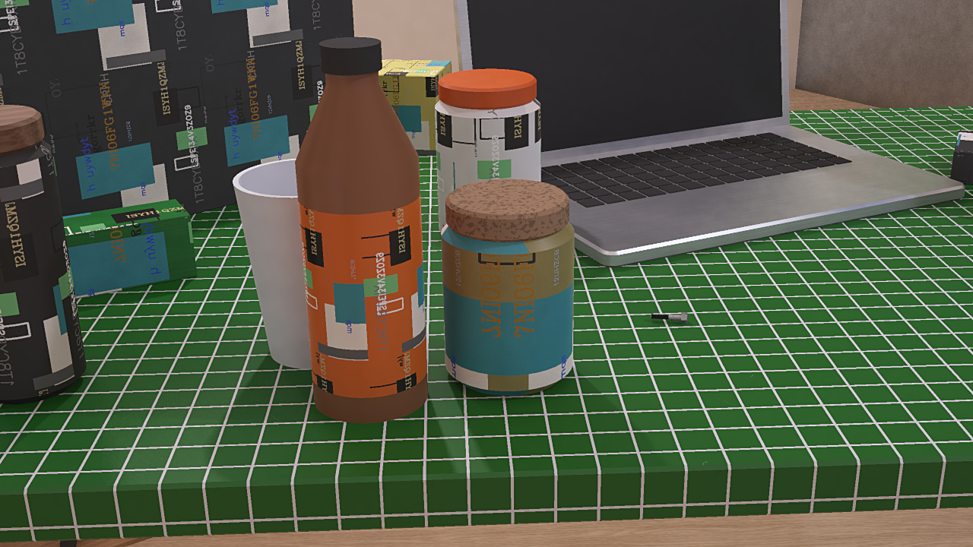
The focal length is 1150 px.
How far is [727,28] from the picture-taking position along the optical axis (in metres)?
1.064

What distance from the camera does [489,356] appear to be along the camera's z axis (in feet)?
2.009

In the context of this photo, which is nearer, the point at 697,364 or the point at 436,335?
the point at 697,364

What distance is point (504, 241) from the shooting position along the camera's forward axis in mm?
592

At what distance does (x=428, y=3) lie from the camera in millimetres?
3987

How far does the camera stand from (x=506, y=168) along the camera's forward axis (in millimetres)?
815

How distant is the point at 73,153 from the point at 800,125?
0.696 meters

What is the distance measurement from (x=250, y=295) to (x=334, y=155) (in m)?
0.239

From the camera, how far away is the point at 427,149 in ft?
3.523

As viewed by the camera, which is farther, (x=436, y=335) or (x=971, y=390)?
(x=436, y=335)

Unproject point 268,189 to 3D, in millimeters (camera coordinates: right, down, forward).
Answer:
(-128, -49, 674)

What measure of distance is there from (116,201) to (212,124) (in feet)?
0.320

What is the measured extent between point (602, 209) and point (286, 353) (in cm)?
31.7

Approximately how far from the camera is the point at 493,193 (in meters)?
0.620

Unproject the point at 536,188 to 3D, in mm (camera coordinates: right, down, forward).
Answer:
(27, -46, 626)

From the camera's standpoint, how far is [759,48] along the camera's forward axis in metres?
1.083

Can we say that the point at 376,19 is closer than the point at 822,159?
No
